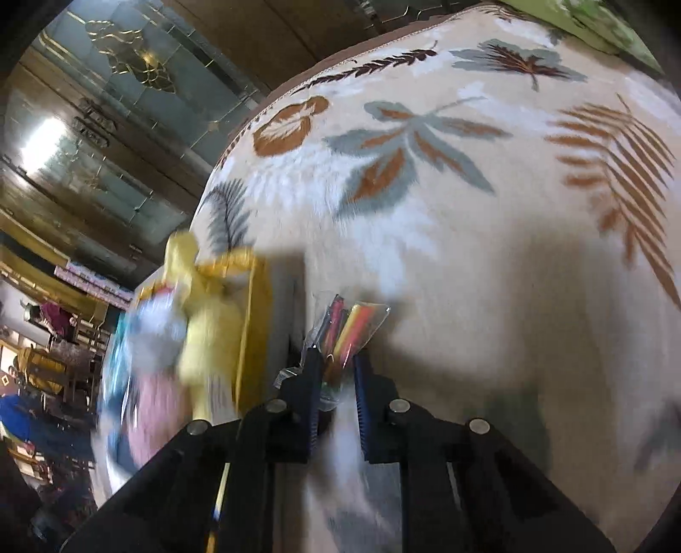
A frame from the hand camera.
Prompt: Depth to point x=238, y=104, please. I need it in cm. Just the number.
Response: 74.2

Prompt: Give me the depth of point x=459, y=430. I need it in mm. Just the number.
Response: 66

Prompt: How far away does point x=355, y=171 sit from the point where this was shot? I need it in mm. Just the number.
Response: 181

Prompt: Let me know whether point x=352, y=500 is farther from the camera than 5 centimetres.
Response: yes

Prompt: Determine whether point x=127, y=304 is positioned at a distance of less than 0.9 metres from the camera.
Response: no

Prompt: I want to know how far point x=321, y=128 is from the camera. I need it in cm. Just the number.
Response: 23.1

